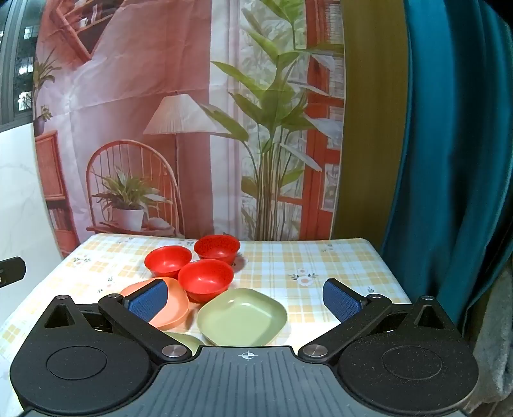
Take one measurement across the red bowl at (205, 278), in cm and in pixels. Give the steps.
Real size ≈ 11.1 cm
Edges: (185, 291), (226, 264)
Size in the image = √((226 − 185)² + (291 − 264)²) = 49 px
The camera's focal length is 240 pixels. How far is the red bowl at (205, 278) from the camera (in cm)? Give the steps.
Depth = focal length × real size / size in the image = 240 × 11.1 / 49 = 54.4 cm
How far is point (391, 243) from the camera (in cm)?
64.2
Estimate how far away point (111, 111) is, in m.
0.67
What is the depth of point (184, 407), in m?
0.04
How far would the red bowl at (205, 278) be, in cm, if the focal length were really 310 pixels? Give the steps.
Depth = focal length × real size / size in the image = 310 × 11.1 / 49 = 70.2 cm
